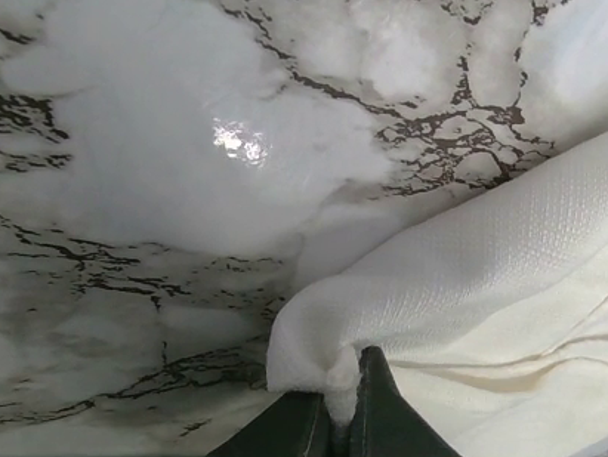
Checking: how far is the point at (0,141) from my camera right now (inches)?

Around 3.3in

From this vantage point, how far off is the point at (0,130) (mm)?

Around 83mm

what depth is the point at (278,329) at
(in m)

Around 0.124m

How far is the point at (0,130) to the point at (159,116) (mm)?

Around 21mm

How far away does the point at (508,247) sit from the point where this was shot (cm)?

Around 13.6cm

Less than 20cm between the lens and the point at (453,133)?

Yep

